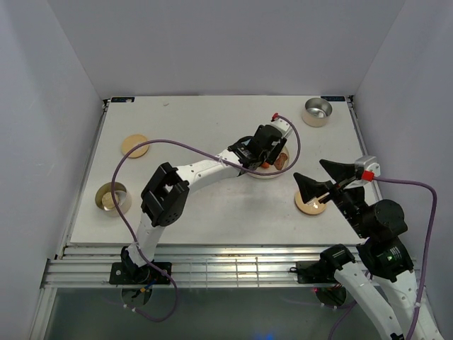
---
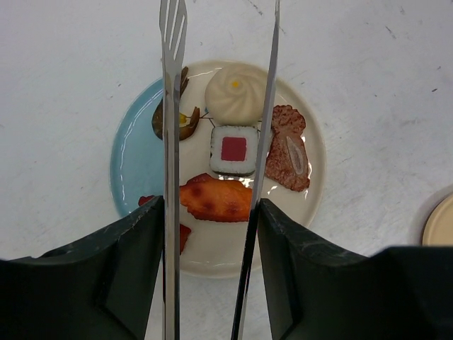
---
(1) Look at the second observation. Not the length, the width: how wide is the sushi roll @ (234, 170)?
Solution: about 40 mm
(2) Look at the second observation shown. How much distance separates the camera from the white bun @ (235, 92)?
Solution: about 236 mm
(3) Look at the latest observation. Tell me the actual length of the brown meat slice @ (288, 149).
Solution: about 76 mm
